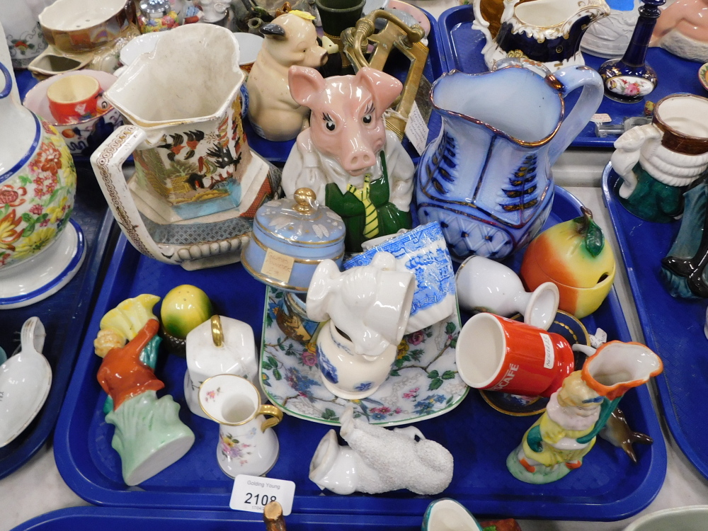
End to end, the porcelain figurine of girl seen at (137, 392) spans about 13.3cm.
